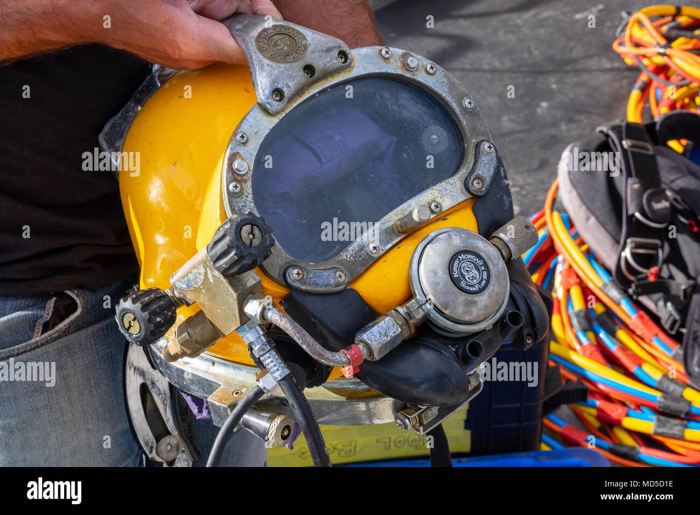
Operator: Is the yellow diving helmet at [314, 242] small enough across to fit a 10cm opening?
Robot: No
